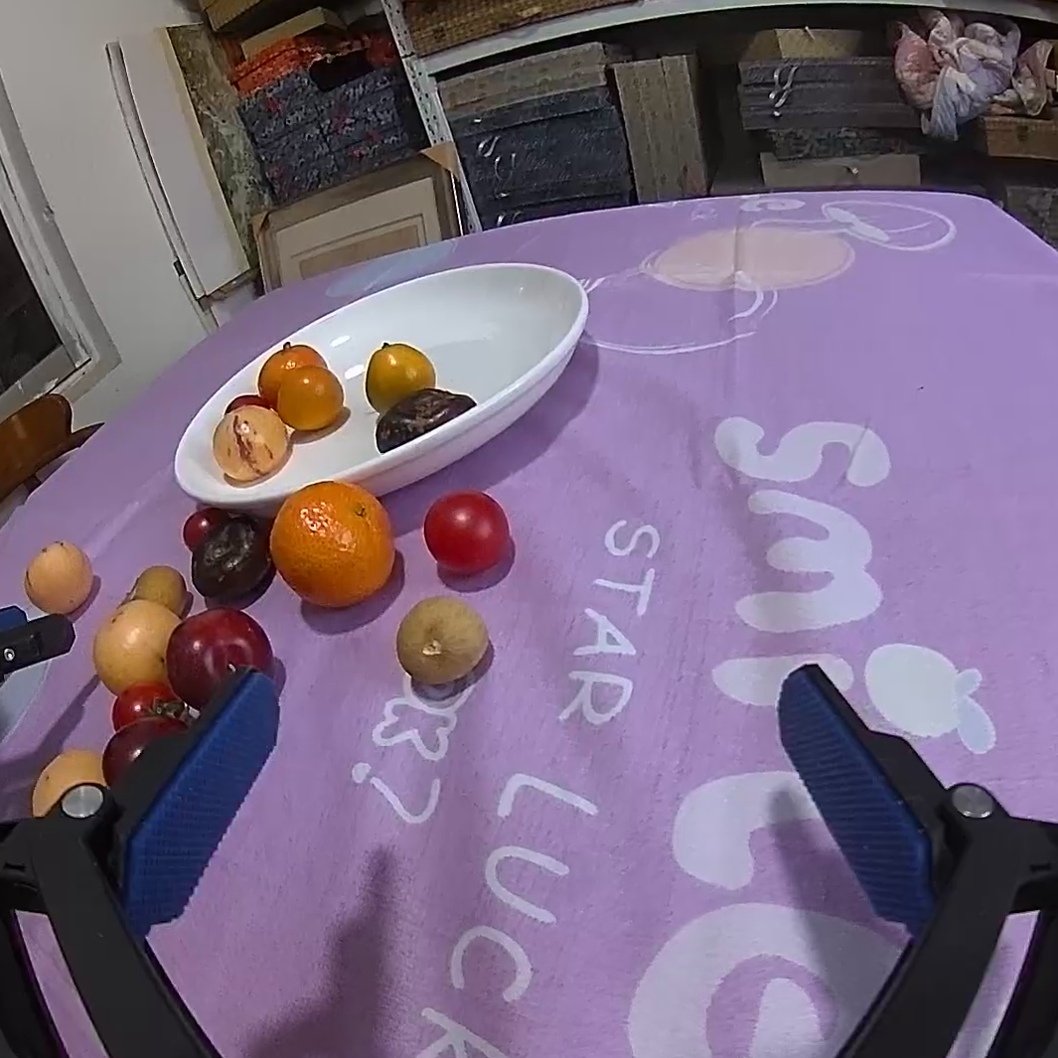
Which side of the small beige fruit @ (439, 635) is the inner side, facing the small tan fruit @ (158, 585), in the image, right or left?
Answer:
Left.
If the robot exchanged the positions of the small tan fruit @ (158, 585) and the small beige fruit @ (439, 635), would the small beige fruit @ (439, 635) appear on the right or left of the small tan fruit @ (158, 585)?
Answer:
Left.
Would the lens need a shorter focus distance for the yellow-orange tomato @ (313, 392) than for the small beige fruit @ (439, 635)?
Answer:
No.
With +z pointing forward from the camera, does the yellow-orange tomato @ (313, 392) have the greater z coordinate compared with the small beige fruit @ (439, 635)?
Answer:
Yes.
